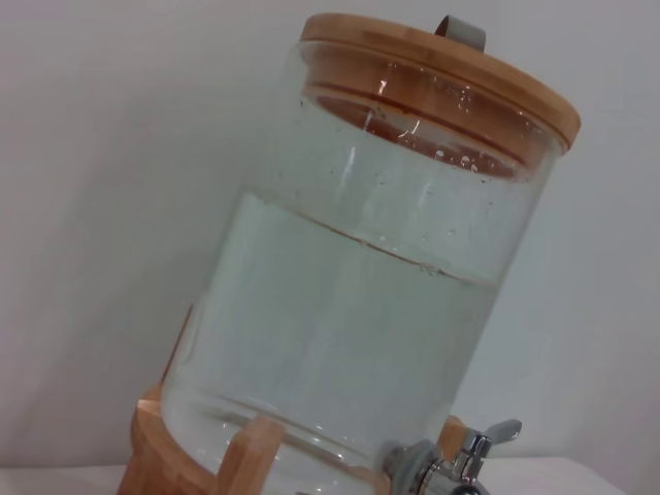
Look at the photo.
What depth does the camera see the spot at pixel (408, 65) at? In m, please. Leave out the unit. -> 0.272
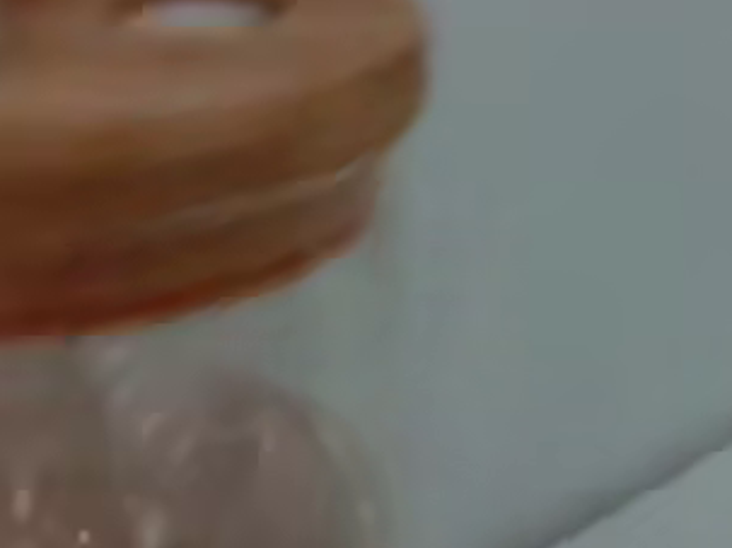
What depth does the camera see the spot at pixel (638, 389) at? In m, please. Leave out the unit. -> 0.654
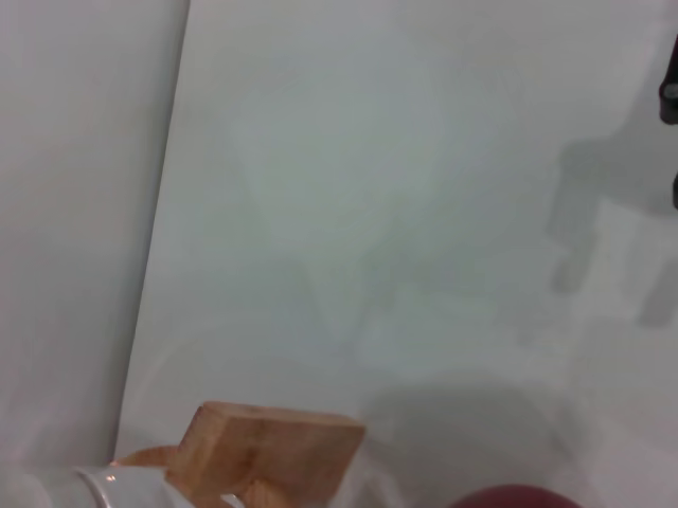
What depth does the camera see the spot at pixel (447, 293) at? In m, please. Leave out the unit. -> 0.337
